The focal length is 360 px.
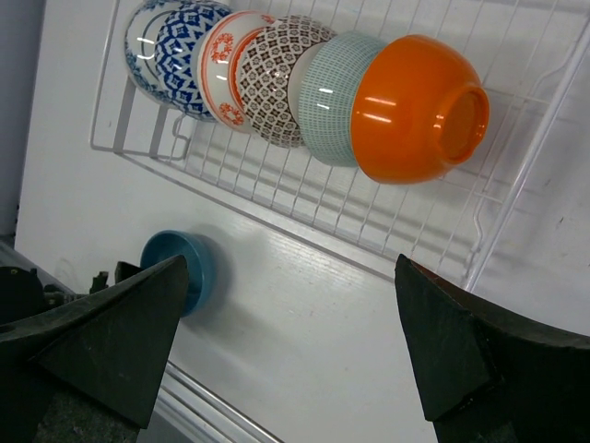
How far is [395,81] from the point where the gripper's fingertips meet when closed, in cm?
16.3

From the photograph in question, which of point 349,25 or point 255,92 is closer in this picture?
point 255,92

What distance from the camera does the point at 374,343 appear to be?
40.6cm

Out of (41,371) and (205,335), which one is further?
(205,335)

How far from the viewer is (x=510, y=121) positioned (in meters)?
0.334

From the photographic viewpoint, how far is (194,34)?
32.4 centimetres

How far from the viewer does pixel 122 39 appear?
0.371m

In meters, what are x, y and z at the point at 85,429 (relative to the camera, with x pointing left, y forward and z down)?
(0.050, 0.082, 0.048)

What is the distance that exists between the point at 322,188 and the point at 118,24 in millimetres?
426

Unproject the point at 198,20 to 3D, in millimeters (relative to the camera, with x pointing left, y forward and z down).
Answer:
(94, 325, -180)

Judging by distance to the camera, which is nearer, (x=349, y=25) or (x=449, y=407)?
(x=449, y=407)

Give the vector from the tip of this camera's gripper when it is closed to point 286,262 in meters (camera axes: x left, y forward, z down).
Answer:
(0.014, 0.300, 0.035)

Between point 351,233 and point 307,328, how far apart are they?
5.13 inches

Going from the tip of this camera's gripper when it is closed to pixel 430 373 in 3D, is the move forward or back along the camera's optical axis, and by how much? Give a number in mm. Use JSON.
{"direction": "back", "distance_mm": 42}

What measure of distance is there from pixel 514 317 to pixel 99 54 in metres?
0.684

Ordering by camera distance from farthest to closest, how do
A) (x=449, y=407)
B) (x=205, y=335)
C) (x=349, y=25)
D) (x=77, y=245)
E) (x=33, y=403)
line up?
1. (x=77, y=245)
2. (x=205, y=335)
3. (x=349, y=25)
4. (x=449, y=407)
5. (x=33, y=403)

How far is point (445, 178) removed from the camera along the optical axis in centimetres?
36.3

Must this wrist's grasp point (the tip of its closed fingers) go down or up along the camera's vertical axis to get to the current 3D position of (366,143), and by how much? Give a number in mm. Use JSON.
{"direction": "up", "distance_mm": 74}

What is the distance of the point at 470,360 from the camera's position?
0.082 metres

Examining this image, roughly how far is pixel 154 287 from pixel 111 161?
544 mm

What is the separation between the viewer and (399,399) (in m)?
0.397

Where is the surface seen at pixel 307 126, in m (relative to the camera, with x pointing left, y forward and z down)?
(-0.004, 0.285, -0.073)

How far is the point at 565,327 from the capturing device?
0.325m

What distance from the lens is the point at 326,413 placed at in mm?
438

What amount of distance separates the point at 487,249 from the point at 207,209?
35.2cm

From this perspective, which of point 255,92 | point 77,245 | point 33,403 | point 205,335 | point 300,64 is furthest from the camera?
point 77,245

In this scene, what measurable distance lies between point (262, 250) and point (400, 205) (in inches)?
7.22
